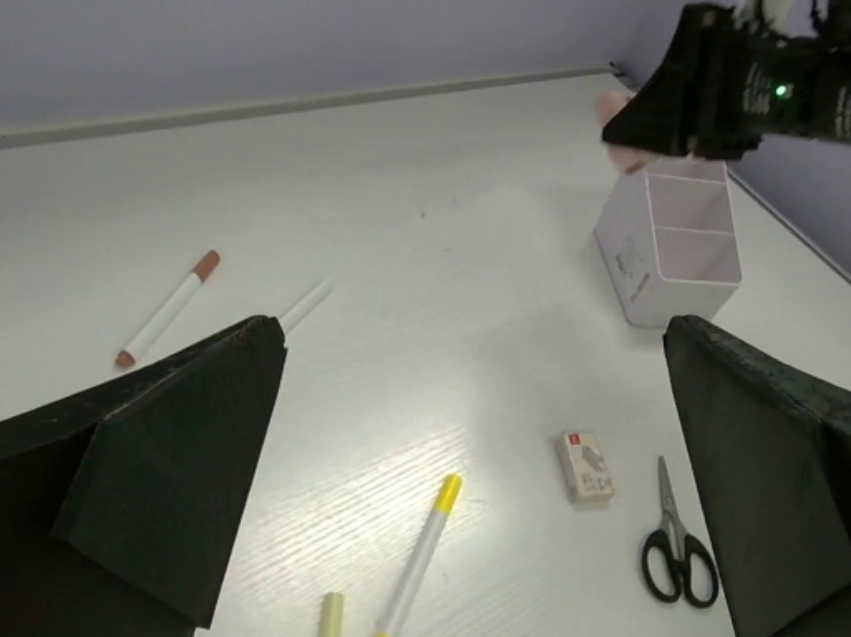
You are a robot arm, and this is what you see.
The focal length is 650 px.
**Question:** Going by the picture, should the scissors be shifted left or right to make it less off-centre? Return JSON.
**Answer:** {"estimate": "left"}

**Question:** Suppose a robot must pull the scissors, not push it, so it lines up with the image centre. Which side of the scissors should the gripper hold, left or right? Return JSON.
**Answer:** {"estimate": "left"}

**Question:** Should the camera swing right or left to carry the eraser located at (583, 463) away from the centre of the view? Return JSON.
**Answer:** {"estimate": "left"}

